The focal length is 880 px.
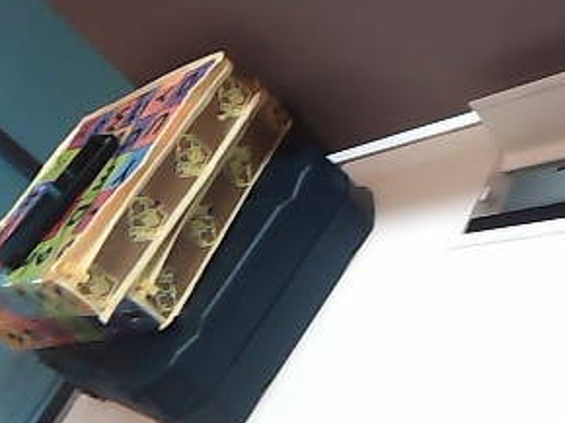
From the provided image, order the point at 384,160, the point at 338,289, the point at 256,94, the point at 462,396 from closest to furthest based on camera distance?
the point at 462,396 → the point at 338,289 → the point at 256,94 → the point at 384,160

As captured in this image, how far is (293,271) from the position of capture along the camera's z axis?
0.769 meters

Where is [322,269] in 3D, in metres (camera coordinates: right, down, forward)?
(0.036, 0.052, 0.786)

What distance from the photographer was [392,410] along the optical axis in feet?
2.044

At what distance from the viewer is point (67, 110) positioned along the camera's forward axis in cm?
315.6

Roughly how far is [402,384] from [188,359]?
0.181 meters

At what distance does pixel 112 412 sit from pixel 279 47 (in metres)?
0.426

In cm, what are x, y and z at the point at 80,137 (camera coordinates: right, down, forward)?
(-22.5, -8.3, 99.5)

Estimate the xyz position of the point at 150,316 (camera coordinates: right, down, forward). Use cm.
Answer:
(-11.2, 9.0, 75.4)

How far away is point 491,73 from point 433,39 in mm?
56

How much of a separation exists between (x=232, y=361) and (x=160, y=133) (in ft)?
0.687

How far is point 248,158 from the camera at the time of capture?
0.843 meters

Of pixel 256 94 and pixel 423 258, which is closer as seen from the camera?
pixel 423 258

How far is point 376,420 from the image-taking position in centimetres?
62.7

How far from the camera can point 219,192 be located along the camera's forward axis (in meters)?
0.814

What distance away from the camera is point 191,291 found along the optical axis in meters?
0.776

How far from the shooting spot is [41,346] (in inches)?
37.26

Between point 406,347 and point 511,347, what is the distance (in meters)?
0.099

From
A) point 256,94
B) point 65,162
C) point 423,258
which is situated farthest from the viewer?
point 65,162

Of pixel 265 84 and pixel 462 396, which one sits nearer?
pixel 462 396

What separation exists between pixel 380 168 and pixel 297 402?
28.4cm

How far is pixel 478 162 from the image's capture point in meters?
0.771
